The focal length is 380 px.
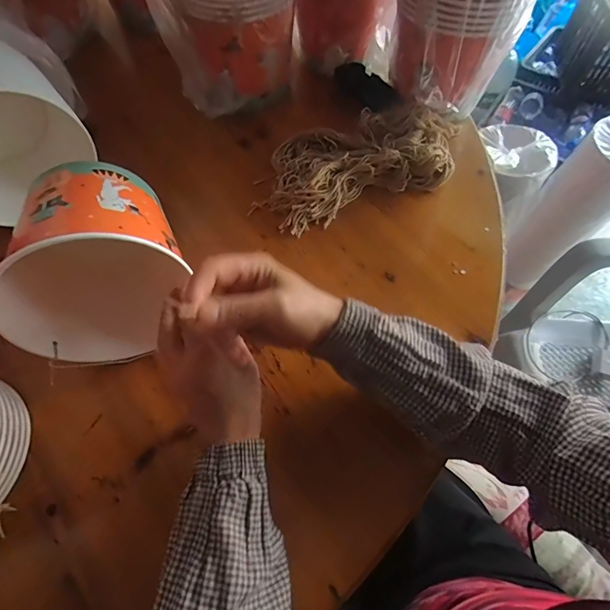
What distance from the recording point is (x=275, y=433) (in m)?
0.377

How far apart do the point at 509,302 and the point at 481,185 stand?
81.6cm

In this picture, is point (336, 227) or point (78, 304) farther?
point (336, 227)

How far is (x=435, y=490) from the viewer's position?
509 millimetres

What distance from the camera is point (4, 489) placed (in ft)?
1.077

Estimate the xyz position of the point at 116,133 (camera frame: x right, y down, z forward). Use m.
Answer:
(-0.290, -0.264, 0.583)

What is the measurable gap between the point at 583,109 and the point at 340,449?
4.994 feet

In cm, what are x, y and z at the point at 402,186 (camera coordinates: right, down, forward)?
(13.1, -15.9, 51.1)

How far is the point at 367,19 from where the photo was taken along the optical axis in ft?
1.829

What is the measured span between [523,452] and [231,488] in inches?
9.21

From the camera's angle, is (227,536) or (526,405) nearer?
(227,536)

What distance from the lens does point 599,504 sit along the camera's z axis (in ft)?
0.847

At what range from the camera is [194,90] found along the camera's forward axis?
0.587 meters

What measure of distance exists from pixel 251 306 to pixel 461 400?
18.1 centimetres

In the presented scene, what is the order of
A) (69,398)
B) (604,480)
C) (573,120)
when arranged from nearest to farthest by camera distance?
(604,480), (69,398), (573,120)

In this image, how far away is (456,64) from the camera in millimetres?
489

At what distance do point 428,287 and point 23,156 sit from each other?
0.565m

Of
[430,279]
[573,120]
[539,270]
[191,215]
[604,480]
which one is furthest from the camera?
[573,120]

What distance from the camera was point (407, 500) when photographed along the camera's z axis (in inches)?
13.96

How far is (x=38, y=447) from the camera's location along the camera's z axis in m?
0.360

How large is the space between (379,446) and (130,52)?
866 millimetres

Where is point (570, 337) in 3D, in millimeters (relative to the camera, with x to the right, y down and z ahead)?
(552, 68, 791)
